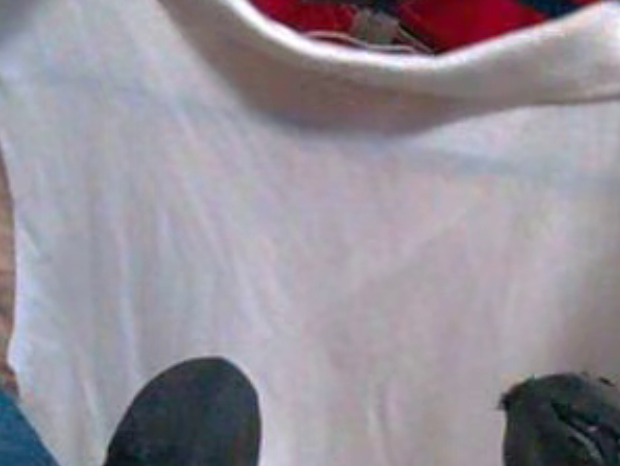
Q: In three-dimensional space, how far apart are pixel [316, 316] and pixel [485, 99]? Round it.
A: Approx. 0.12 m.
Q: How far does the camera sit from pixel [117, 222]? Round it.
A: Approx. 0.37 m.
Q: From this vantage point, how far off is pixel [318, 360]? Round it.
A: Approx. 0.38 m.
Q: Distance of pixel [59, 410] relative to pixel [318, 360]? Round it.
A: Approx. 0.14 m.
Q: Let me know the depth of pixel [59, 410]. Round it.
A: Approx. 0.42 m.
Q: Where along the depth axis is pixel [316, 316], counting from the camera? Round it.
A: Approx. 0.37 m.
Q: how far away is pixel [86, 59] from the camera in this shot
Round it.
A: Approx. 0.35 m.
Q: Estimate depth: pixel [552, 182]. Round it.
A: Approx. 0.31 m.
